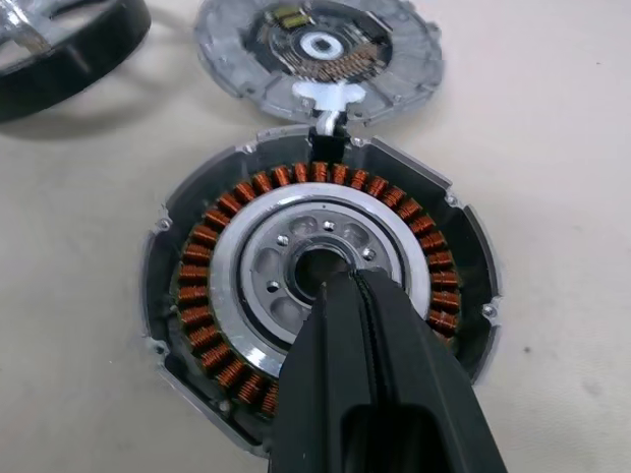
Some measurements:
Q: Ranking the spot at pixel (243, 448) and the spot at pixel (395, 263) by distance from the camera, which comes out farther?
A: spot at pixel (395, 263)
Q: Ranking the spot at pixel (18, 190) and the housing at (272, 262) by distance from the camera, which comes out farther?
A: spot at pixel (18, 190)
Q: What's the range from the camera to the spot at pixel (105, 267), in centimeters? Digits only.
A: 12.5
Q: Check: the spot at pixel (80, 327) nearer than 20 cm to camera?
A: yes
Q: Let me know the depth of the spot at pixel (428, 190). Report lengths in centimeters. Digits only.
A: 12.6
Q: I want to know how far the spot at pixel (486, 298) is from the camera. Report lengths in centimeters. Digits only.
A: 11.0
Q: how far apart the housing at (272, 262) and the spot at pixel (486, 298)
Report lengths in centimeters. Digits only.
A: 5.9
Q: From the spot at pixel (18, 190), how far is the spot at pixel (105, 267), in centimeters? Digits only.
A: 4.4
